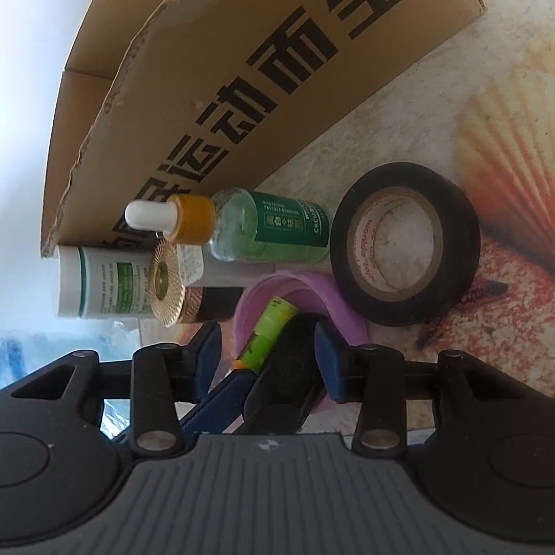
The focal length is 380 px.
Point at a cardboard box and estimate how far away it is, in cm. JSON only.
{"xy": [244, 17], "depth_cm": 10.8}
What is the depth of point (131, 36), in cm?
30.7
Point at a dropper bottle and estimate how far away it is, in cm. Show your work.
Pixel: (241, 225)
Edges: (226, 260), (228, 189)
Apparent size = √((228 − 226)² + (260 − 189)²) = 71 px
True size ≈ 2.9 cm
Distance = focal length × true size / apparent size = 380 × 2.9 / 71 = 15.5 cm
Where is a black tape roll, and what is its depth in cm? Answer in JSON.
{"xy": [387, 186], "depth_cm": 14.0}
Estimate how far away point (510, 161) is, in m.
0.114
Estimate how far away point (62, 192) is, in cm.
27.5
